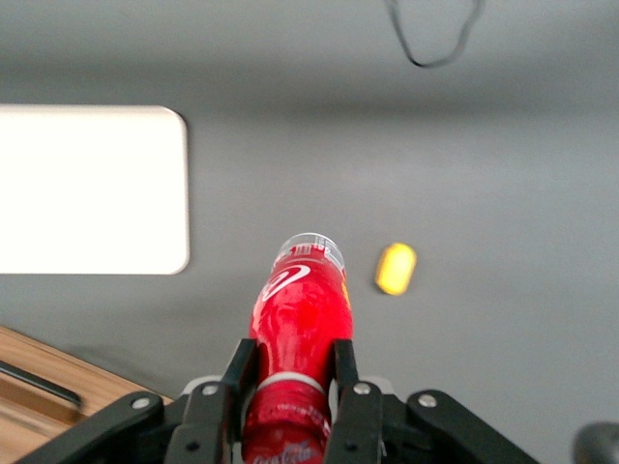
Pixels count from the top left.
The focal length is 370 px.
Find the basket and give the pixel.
I can't see the basket here.
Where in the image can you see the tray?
(92,190)
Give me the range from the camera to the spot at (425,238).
625 millimetres.
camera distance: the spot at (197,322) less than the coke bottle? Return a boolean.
False
